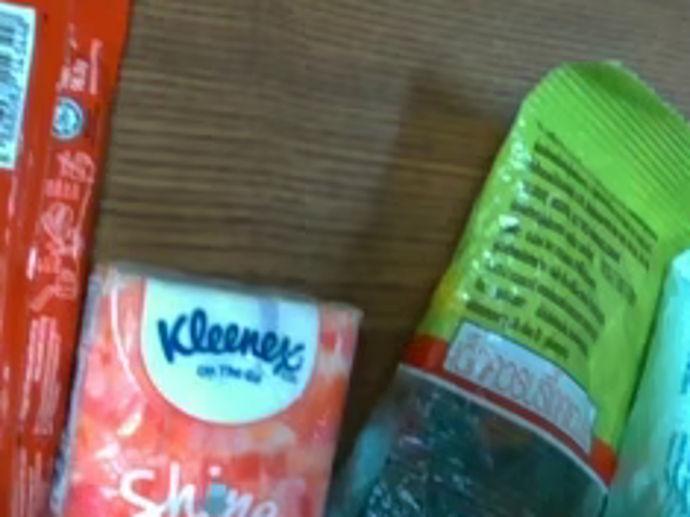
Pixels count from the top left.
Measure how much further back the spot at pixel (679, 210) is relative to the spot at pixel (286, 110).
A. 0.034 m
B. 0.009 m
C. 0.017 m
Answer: A
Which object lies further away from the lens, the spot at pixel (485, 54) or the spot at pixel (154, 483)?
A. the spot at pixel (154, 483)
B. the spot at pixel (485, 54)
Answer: B
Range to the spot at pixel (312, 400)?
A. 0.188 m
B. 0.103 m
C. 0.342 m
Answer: A
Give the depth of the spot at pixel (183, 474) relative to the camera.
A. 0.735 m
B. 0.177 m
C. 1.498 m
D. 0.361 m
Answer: B
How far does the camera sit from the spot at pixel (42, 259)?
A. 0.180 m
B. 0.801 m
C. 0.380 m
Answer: A
